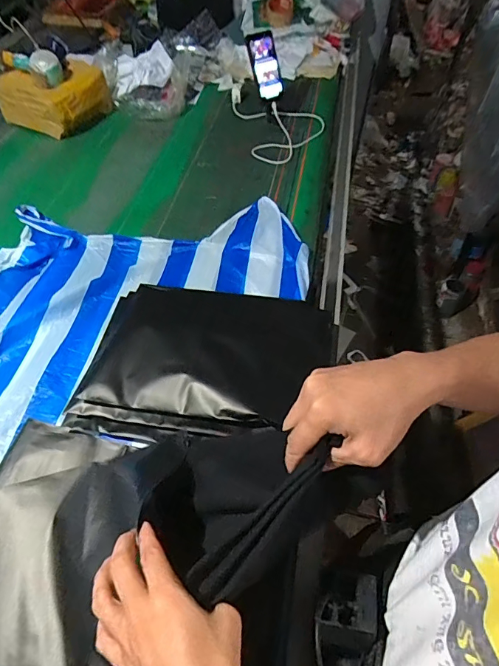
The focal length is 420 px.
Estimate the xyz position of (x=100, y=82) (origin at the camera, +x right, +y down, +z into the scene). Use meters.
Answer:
(-0.404, -0.678, 1.135)

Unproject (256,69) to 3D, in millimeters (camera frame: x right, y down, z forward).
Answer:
(17, -651, 1036)

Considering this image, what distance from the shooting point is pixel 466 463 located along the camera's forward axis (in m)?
1.017

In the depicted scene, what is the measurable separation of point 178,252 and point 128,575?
629 millimetres

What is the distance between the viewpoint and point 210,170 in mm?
1034

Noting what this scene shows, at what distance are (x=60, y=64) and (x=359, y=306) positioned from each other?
4.517 ft

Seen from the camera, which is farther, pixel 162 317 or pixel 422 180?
pixel 422 180

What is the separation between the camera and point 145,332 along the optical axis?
661mm

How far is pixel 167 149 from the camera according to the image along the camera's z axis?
3.642ft

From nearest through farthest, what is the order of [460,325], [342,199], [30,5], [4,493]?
[4,493] → [342,199] → [460,325] → [30,5]

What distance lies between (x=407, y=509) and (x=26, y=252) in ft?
3.381

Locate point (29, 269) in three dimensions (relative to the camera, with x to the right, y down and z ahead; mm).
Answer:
(-416, -119, 792)

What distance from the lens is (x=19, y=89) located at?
1025 mm

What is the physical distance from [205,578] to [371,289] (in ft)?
5.626

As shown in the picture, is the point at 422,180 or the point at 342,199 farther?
the point at 422,180

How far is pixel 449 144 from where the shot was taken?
2350 millimetres

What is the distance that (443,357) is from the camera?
0.367m

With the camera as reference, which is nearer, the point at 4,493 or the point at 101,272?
the point at 4,493

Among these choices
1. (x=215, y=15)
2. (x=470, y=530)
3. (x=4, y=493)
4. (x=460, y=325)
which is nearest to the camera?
(x=470, y=530)

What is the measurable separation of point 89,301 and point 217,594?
56.4 centimetres

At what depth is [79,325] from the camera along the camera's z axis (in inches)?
29.01

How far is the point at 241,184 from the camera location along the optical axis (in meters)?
1.007

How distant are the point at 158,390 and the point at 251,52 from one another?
896 mm
